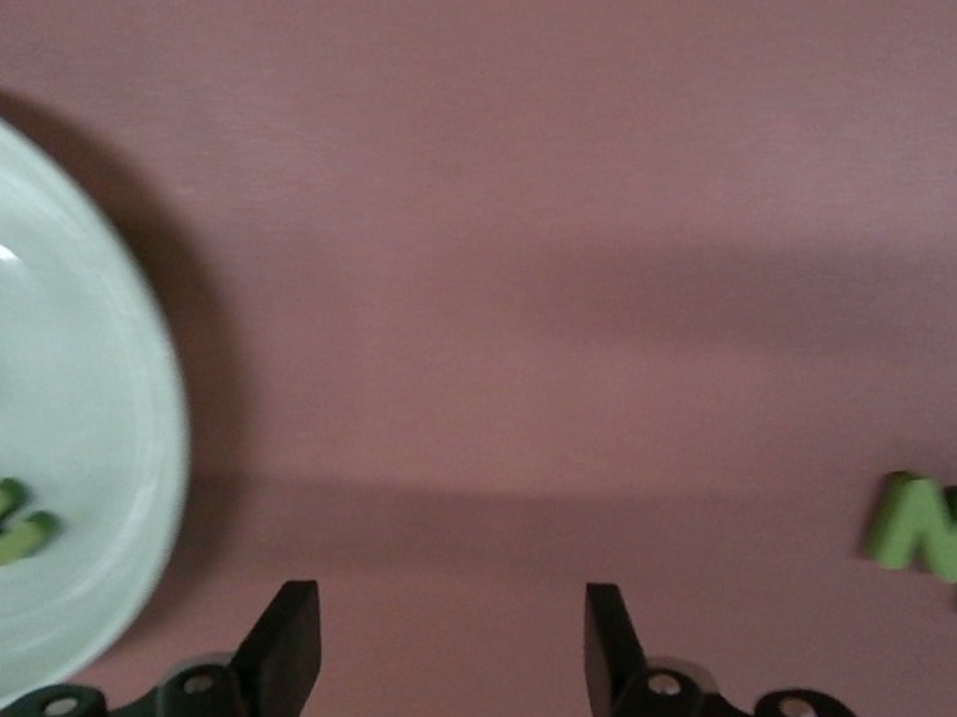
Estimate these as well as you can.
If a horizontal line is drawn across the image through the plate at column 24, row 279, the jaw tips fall below it.
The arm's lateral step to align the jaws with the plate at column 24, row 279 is 13.2 cm to the left.
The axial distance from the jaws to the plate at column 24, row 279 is 5.4 cm.
